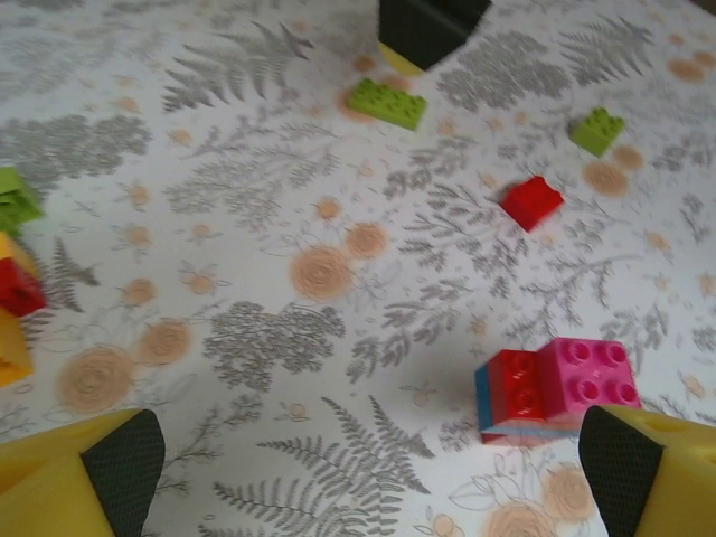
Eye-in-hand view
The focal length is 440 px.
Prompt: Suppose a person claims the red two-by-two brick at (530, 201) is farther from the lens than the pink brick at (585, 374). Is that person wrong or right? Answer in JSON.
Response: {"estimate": "right"}

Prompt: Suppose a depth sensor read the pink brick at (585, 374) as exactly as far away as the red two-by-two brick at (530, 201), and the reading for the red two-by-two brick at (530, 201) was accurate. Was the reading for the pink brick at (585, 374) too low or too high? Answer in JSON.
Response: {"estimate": "too high"}

